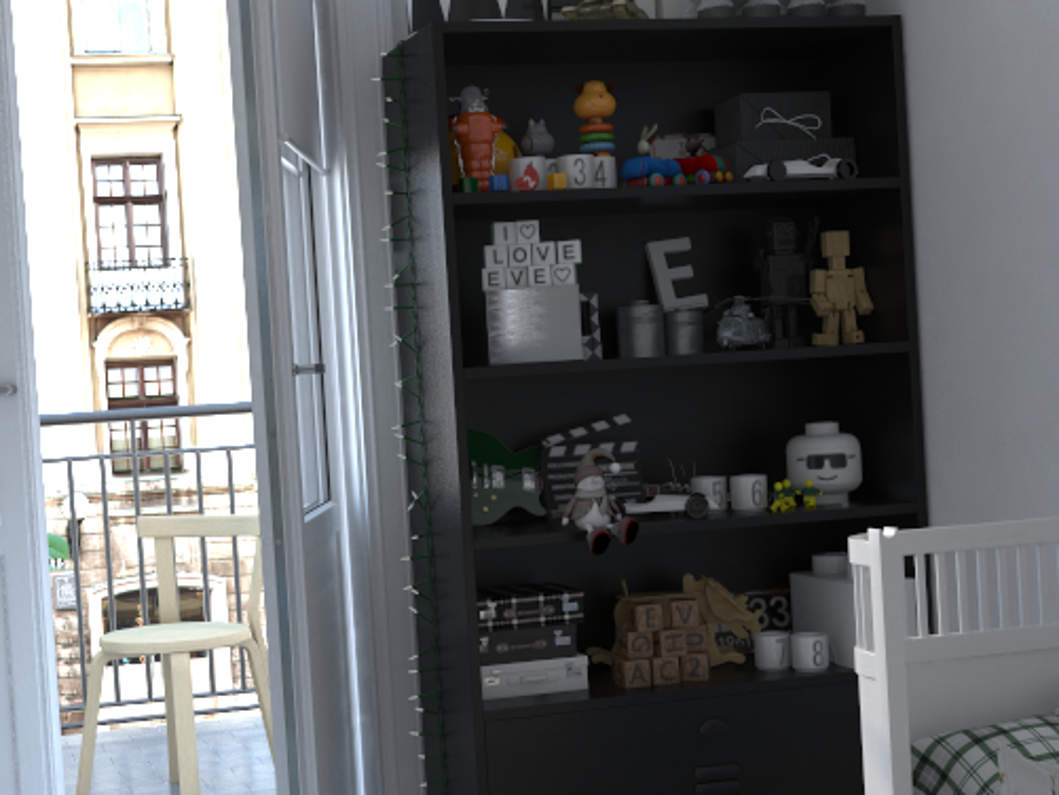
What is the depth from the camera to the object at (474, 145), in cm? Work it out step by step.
Edge pixels: (475, 86), (475, 190)
Physical span across the view: about 18.9 cm
Apparent span = 190 - 86 = 104 px
Focal length: about 1870 px
Distance from the camera = focal length * physical span / apparent span = 1870 * 18.9 / 104 = 339.8 cm
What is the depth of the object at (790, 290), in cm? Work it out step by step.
Edge pixels: (786, 217), (784, 348)
Physical span across the view: about 25.6 cm
Apparent span = sqrt((786 - 784)^2 + (348 - 217)^2) = 131 px
Distance from the camera = focal length * physical span / apparent span = 1870 * 25.6 / 131 = 365.4 cm
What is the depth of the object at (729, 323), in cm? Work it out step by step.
Edge pixels: (663, 317), (805, 317)
Physical span across the view: about 27.0 cm
Apparent span = 805 - 663 = 142 px
Distance from the camera = focal length * physical span / apparent span = 1870 * 27.0 / 142 = 355.6 cm
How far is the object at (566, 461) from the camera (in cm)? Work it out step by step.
Edge pixels: (541, 483), (637, 456)
Physical span across the view: about 19.4 cm
Apparent span = sqrt((637 - 541)^2 + (483 - 456)^2) = 100 px
Distance from the camera = focal length * physical span / apparent span = 1870 * 19.4 / 100 = 362.8 cm
